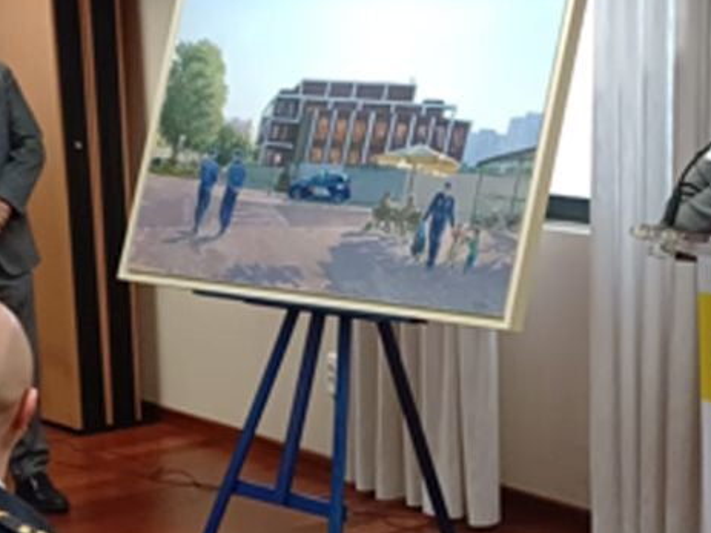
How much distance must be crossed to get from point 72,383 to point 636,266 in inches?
112

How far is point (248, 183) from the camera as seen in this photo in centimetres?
451

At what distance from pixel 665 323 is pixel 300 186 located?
1.04 meters

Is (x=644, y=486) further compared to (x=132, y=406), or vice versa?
(x=132, y=406)

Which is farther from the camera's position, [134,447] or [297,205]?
[134,447]

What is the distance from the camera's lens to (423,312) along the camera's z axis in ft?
13.2

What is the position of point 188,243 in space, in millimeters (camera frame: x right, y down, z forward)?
(-463, -63, 4612)

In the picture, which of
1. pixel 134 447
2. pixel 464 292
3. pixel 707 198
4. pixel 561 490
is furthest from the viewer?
pixel 134 447

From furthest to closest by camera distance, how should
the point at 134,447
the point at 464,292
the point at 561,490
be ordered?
the point at 134,447 → the point at 561,490 → the point at 464,292

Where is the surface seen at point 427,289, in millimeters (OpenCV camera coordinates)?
(180, 57, 4024)

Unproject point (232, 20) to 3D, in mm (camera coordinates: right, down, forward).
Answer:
(-342, -692, 4677)

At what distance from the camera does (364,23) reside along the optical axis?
14.3 ft

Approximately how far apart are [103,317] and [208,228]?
201cm

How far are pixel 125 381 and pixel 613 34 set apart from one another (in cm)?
292

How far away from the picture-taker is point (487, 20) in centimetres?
410

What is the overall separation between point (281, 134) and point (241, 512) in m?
1.45

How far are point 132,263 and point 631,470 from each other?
155 centimetres

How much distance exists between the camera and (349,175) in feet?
14.1

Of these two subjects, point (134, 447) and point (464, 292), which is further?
point (134, 447)

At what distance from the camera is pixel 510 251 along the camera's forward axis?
389 centimetres

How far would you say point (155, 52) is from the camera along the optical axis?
645 cm

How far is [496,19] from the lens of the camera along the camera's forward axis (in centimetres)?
408

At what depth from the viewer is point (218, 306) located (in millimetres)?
6247
